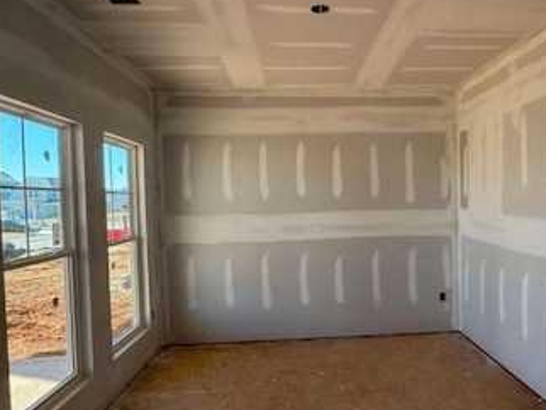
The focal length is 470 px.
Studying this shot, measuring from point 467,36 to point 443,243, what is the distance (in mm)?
2401

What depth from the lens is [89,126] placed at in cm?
346

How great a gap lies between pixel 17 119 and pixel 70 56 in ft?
1.99

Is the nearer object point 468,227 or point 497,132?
point 497,132

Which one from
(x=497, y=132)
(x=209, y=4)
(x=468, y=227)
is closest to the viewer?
(x=209, y=4)

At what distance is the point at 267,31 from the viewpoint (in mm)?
3252

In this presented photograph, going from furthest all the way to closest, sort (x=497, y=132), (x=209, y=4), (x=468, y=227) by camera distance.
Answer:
(x=468, y=227) → (x=497, y=132) → (x=209, y=4)

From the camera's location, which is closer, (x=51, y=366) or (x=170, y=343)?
(x=51, y=366)

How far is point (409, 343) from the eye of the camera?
4668 millimetres

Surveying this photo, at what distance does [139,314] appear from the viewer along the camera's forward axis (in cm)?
461

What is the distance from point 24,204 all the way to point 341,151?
9.91ft

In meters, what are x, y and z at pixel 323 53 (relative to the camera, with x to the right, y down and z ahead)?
(0.42, -1.19, 3.73)

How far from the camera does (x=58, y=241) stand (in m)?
3.21

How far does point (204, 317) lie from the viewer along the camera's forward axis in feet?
16.5

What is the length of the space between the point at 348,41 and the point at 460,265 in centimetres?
274

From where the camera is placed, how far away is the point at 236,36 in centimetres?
336

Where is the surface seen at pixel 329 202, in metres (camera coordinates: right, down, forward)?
(0.63, -0.02, 4.96)

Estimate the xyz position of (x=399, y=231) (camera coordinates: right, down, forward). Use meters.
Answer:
(1.39, 0.29, 4.96)

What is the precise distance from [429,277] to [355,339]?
106 cm

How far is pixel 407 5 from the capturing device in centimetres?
274

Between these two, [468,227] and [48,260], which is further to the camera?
[468,227]

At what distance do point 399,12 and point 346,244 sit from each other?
2.66 metres

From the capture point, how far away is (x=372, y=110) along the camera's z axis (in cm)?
494
